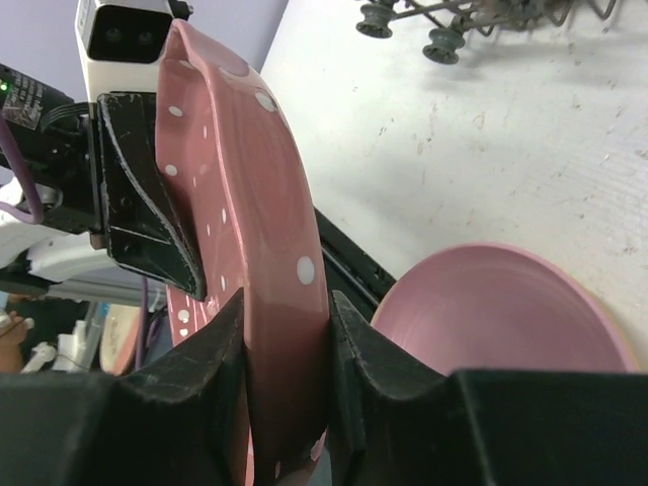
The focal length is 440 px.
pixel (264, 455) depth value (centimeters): 10.2
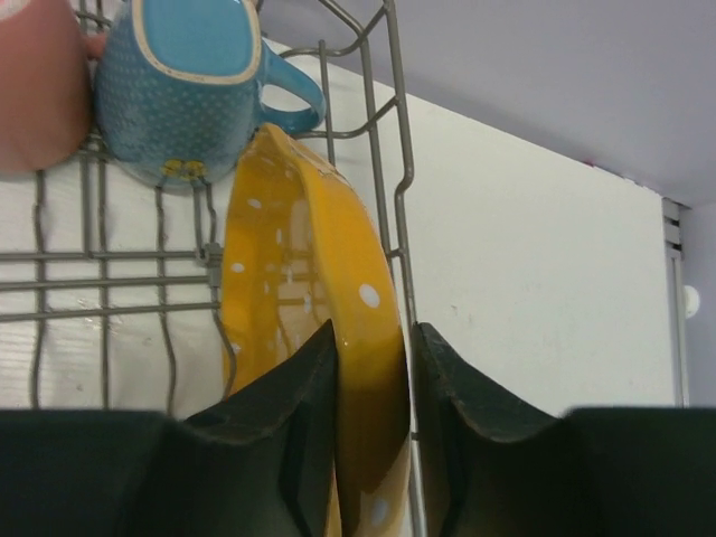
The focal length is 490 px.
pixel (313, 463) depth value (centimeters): 9.4
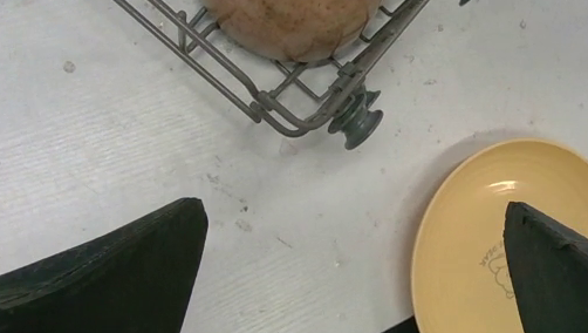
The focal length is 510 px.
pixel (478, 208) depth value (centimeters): 37.3
